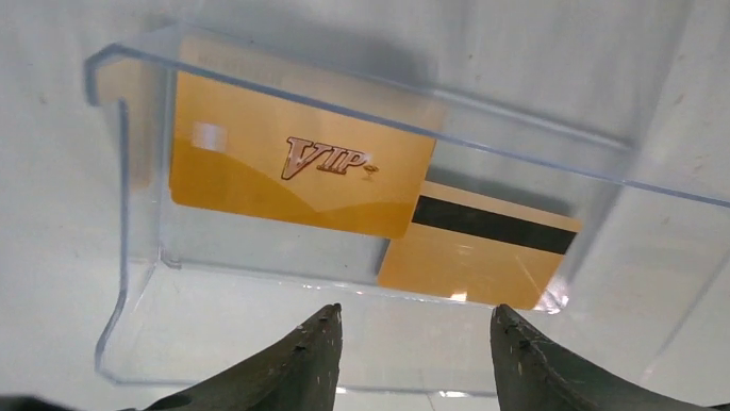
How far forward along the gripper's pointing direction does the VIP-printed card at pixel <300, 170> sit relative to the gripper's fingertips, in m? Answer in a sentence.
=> The approach-axis offset between the TCP and the VIP-printed card at pixel <300, 170> is 0.047 m.
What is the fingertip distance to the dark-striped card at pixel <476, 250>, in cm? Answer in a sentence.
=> The dark-striped card at pixel <476, 250> lies roughly 7.2 cm from the fingertips.
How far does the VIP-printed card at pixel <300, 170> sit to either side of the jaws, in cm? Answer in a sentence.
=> Centering the tool tip on the VIP-printed card at pixel <300, 170> calls for a sideways translation of 4.1 cm left.
